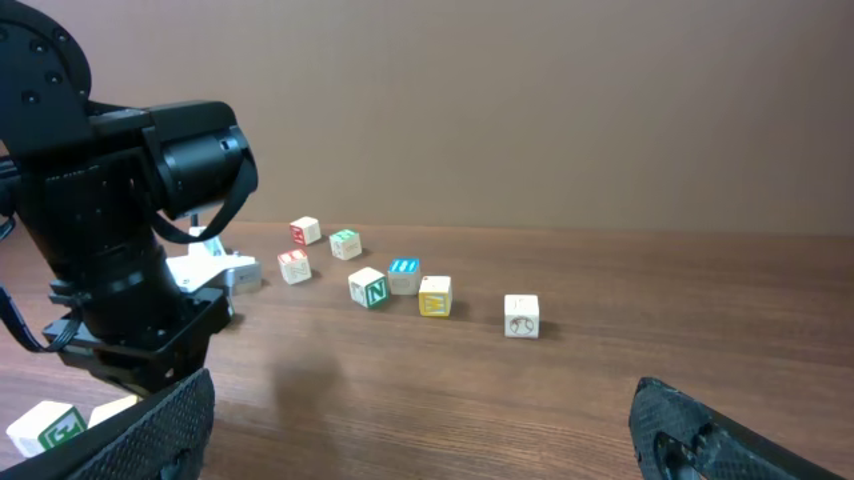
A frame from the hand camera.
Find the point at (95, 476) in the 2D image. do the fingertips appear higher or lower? Higher.
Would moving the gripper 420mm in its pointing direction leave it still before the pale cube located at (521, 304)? Nope.
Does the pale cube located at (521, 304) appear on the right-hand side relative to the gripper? Yep.
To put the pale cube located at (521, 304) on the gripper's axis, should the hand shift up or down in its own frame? Down.
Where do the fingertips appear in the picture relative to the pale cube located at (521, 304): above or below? Below.
